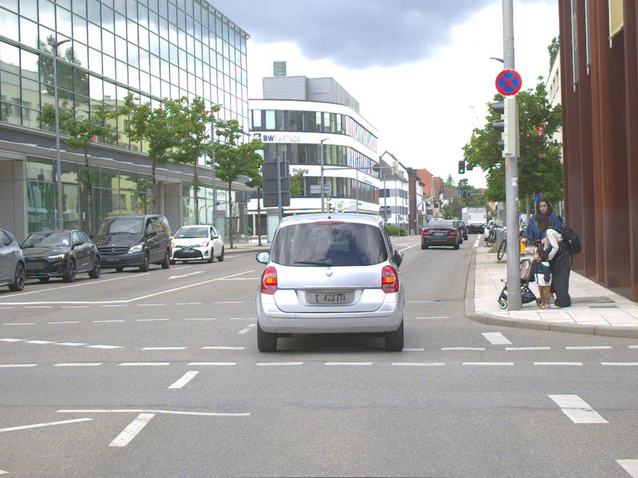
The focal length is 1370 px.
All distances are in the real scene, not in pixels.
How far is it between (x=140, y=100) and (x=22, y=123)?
8.43 meters

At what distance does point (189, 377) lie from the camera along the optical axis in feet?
42.5

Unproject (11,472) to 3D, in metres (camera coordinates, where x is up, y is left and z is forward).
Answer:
(-1.40, 1.85, 8.26)

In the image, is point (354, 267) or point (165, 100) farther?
point (165, 100)

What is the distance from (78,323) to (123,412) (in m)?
10.2

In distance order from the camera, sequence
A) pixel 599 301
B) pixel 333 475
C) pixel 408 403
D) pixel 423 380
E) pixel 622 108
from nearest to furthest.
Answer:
pixel 333 475 → pixel 408 403 → pixel 423 380 → pixel 599 301 → pixel 622 108

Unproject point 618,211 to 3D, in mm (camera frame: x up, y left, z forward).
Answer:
(507, -5585, 25426)

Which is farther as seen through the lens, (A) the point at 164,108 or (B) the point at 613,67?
(A) the point at 164,108

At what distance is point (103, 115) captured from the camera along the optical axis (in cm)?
5187

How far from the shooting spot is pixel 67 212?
60555 millimetres

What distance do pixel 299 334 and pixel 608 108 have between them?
14275mm

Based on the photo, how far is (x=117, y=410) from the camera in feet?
35.5

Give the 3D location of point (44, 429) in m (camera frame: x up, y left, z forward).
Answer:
(-1.37, 1.99, 9.93)

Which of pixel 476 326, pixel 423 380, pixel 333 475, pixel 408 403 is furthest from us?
pixel 476 326

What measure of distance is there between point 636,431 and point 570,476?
5.85 ft

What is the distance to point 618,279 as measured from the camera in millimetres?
27102

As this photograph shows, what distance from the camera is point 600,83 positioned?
29722 mm

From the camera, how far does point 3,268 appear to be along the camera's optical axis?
30.2 m

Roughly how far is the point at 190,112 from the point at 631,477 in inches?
2191

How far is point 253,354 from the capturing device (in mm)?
15294

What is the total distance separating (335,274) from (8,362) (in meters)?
3.73

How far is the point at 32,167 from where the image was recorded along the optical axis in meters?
56.7

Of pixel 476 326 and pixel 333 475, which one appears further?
pixel 476 326
